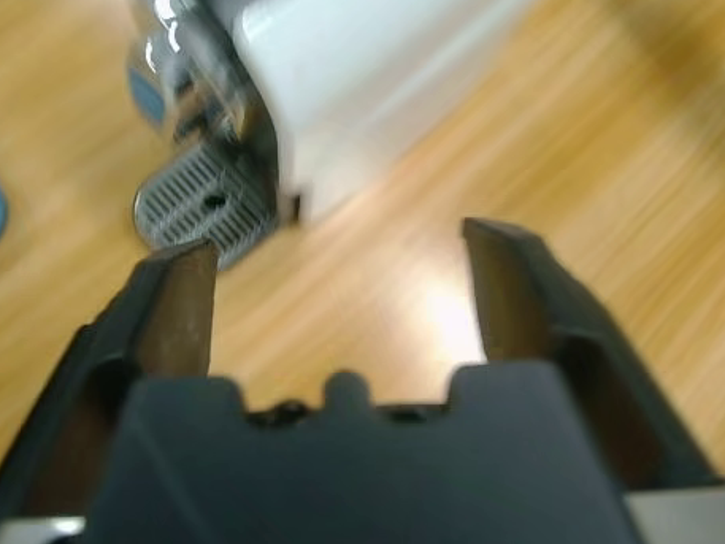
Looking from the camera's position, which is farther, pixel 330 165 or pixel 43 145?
pixel 43 145

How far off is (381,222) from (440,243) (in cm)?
4.9

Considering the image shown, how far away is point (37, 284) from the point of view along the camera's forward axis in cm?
32.0

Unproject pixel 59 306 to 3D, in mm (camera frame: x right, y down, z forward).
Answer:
(-213, 25, 320)

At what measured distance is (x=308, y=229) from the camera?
14.20 inches

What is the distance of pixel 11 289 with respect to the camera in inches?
12.45

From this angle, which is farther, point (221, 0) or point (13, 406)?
point (13, 406)

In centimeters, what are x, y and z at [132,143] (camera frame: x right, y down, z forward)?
(-17.5, -9.8, 34.9)

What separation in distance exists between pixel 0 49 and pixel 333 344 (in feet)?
1.117

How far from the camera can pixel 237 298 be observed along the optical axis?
0.342 meters

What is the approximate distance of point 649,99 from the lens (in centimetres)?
43.4

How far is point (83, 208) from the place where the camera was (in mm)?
334

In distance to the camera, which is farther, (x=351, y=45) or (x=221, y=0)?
(x=351, y=45)

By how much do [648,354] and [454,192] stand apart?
0.660 ft

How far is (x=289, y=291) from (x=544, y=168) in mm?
236

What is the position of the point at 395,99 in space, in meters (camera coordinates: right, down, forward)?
(0.017, -0.090, 0.248)

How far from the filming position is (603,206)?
1.333 ft

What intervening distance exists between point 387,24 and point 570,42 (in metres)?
0.318

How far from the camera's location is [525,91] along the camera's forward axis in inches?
16.33

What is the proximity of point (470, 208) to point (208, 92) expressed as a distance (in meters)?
0.251

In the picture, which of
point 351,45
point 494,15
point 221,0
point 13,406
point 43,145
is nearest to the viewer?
point 221,0

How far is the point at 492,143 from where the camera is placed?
1.313 feet

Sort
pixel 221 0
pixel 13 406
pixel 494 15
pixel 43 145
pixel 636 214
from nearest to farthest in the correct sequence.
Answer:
pixel 221 0 < pixel 494 15 < pixel 13 406 < pixel 43 145 < pixel 636 214
